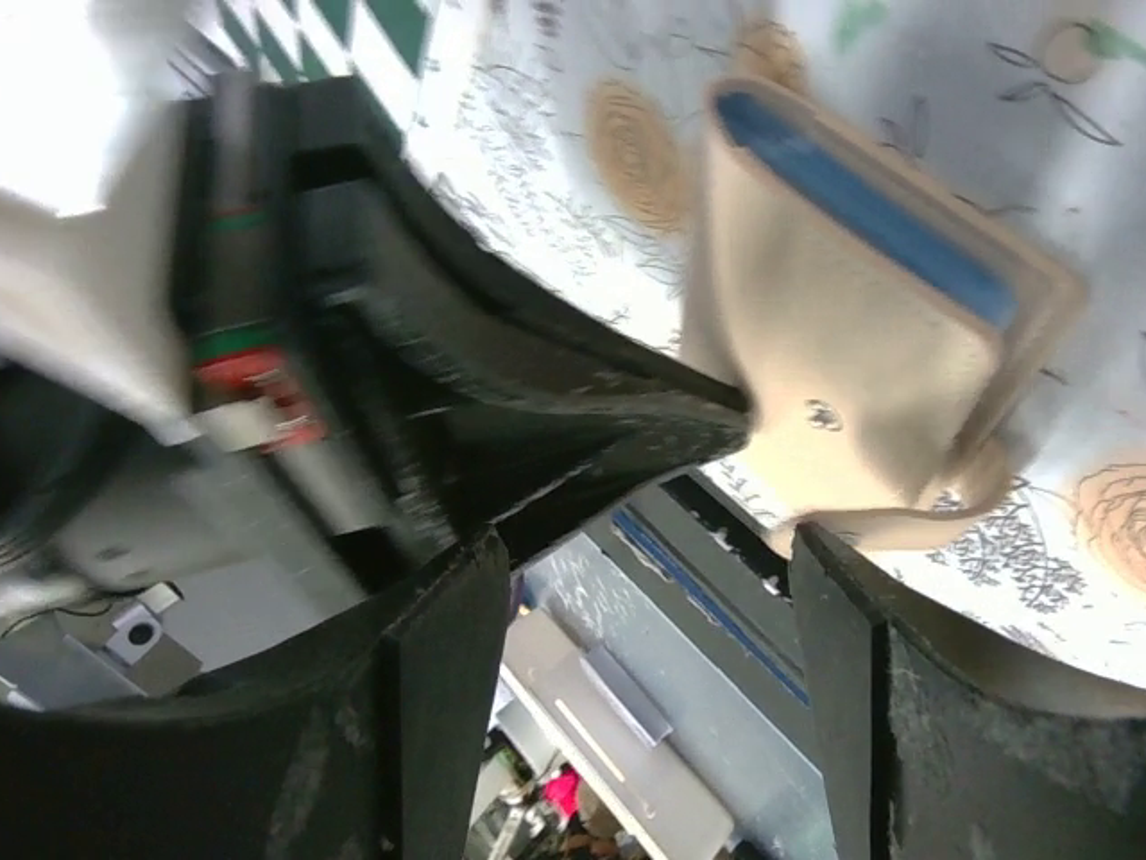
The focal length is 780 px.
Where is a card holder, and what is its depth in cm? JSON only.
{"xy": [881, 312], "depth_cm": 13.5}
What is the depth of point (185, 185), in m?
0.111
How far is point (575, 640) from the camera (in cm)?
69.4
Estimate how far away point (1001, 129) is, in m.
0.118
